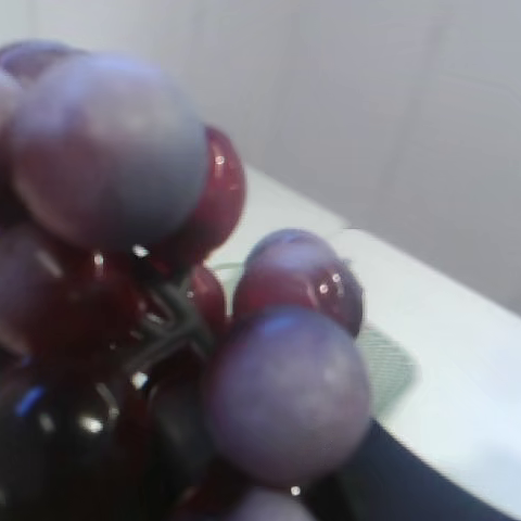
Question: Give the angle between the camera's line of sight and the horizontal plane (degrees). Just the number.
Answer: 33

